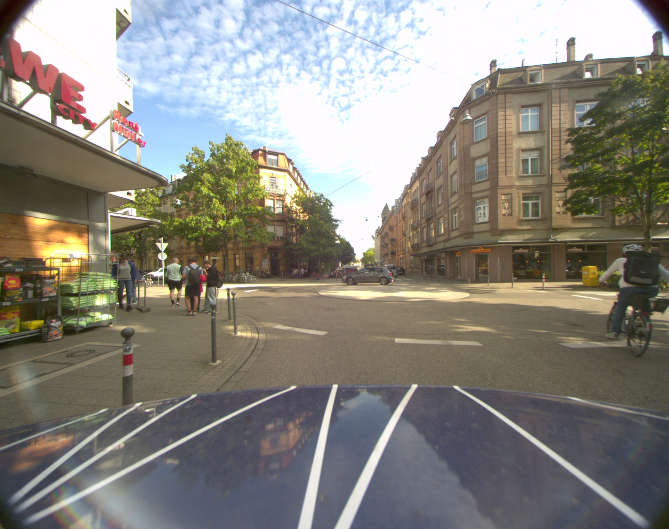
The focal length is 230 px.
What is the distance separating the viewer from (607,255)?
18.0 metres

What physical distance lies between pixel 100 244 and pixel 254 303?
5512 millimetres

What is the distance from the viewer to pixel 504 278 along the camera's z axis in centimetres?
1880

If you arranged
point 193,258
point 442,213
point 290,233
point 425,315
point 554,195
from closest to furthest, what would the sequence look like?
point 425,315 → point 554,195 → point 442,213 → point 290,233 → point 193,258

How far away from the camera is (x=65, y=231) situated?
540cm

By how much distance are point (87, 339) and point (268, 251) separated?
94.0 ft

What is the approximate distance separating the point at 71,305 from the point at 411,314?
27.4 feet

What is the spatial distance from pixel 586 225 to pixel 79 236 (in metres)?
28.7

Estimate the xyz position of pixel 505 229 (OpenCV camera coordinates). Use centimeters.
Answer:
(1350, -298, 1868)

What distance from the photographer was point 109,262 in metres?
5.52

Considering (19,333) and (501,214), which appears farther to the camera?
(501,214)

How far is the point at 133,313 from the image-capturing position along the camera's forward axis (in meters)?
7.42

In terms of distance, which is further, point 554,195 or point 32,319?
point 554,195

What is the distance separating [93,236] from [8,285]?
2198 millimetres

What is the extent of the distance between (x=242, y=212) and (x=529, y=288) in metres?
27.8

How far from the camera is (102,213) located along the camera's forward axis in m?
6.14

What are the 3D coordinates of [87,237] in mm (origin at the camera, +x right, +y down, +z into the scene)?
(-6154, -729, 5814)

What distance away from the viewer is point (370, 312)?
7882 mm

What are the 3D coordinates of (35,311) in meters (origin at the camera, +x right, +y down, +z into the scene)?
(-6.16, 0.92, 4.82)

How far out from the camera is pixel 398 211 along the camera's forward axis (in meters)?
56.1

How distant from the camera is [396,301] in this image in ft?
32.1

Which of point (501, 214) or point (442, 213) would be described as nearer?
point (501, 214)

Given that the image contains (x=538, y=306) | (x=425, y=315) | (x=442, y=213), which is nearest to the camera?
(x=425, y=315)
